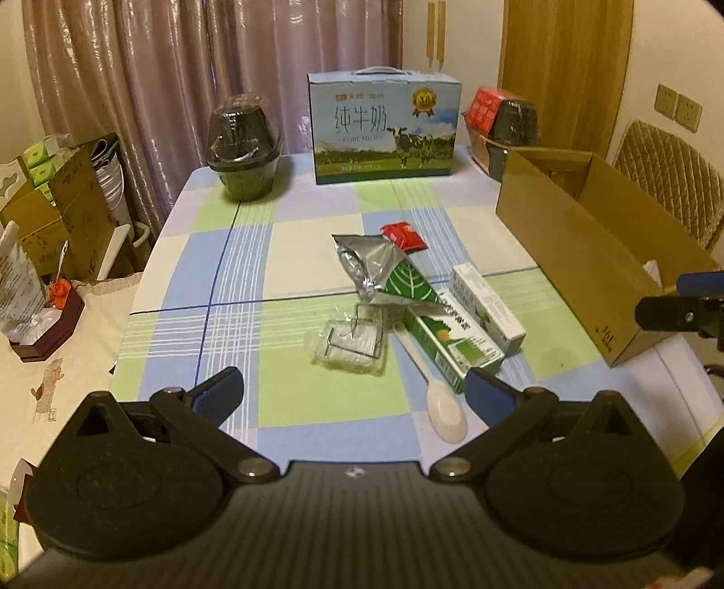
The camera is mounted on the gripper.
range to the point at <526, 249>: 48.1 cm
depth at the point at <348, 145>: 57.1 cm
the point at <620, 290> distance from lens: 29.3 cm
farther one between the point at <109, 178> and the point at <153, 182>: the point at <153, 182>
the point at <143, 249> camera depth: 138.4 cm
